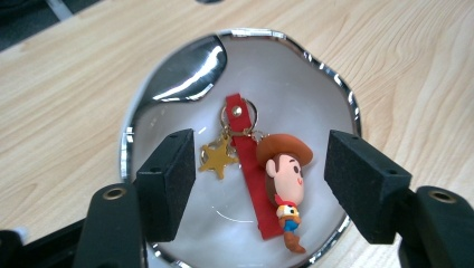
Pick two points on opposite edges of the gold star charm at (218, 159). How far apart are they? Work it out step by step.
Physical size ≈ 2.6 cm
Edges: (199, 170), (229, 153)
Size in the image = √((229 − 199)² + (170 − 153)²) = 34 px
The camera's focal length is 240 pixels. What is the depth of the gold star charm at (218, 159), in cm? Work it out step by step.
Distance from the camera = focal length × physical size / size in the image = 240 × 2.6 / 34 = 18.4 cm
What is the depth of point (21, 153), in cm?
21.7
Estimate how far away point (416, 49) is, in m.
0.27
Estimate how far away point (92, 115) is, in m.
0.23
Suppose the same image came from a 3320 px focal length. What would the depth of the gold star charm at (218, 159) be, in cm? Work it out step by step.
Distance from the camera = focal length × physical size / size in the image = 3320 × 2.6 / 34 = 253.9 cm
